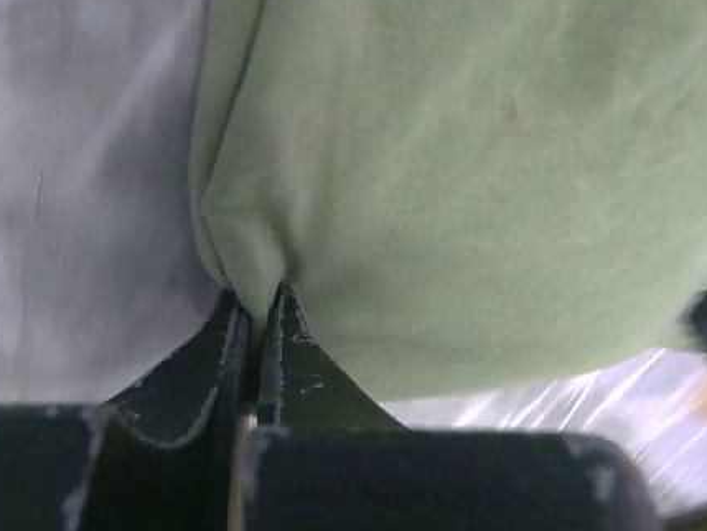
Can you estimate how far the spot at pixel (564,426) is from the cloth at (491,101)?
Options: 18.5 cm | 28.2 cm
18.5 cm
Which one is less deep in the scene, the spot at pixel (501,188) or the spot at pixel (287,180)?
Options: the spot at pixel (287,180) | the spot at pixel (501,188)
the spot at pixel (287,180)
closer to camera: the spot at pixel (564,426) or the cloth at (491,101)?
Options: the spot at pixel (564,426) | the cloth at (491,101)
the cloth at (491,101)
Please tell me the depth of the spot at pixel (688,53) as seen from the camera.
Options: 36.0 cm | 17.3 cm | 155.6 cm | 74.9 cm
17.3 cm
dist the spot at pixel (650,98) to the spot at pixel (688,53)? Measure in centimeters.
1.4 cm
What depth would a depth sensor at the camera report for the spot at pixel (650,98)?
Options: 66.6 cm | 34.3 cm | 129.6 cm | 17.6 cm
17.6 cm
